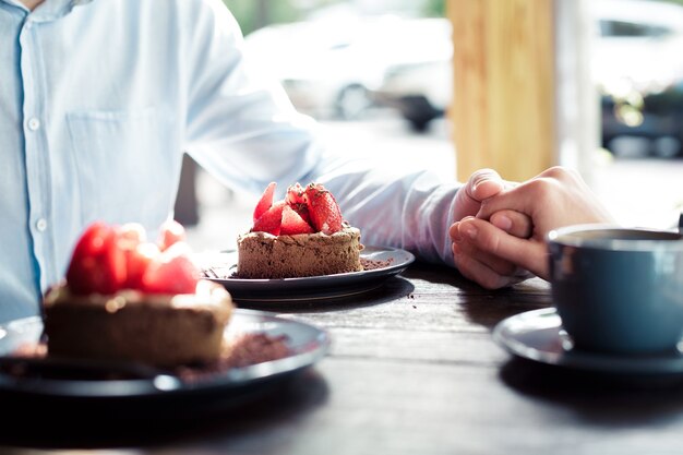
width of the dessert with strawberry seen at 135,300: 9.3 centimetres
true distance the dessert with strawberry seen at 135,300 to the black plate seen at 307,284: 23.6 centimetres
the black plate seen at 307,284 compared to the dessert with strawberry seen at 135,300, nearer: The dessert with strawberry
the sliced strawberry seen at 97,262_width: 2.8 centimetres
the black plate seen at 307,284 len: 13.6 centimetres
